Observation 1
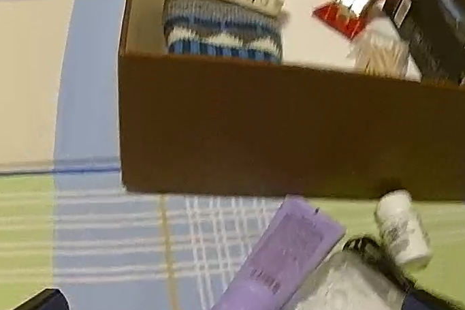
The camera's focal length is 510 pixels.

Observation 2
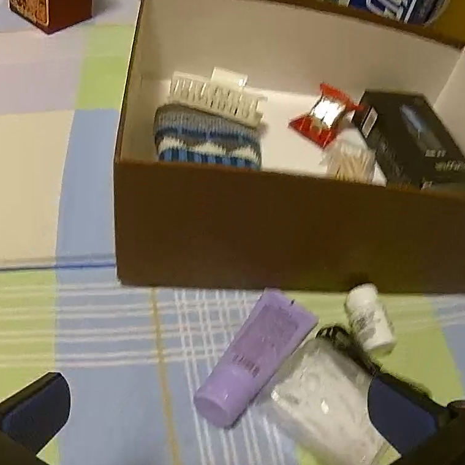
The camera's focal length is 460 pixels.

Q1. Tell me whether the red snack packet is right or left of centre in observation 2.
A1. right

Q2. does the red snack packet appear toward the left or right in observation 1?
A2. right

